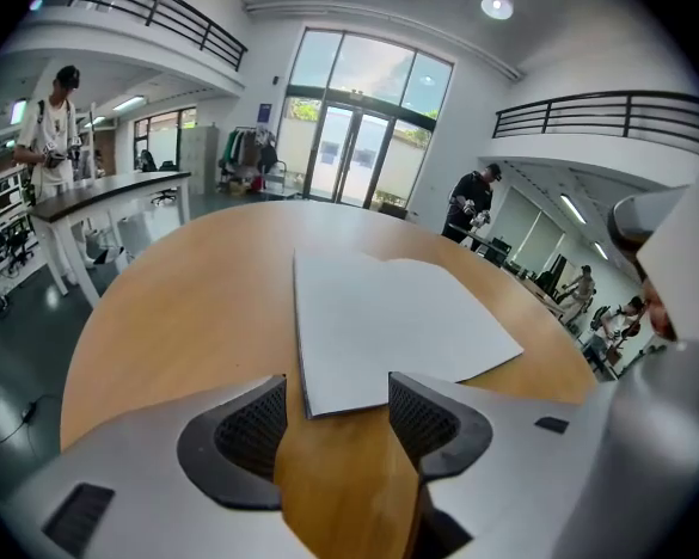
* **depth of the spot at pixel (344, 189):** 13 ft
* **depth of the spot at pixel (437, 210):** 12 ft
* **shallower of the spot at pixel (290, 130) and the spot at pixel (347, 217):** the spot at pixel (347, 217)
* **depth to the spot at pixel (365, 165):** 12 ft
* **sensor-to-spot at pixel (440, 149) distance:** 10 ft
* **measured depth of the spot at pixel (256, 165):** 10 ft
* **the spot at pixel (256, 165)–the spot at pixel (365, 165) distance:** 7 ft
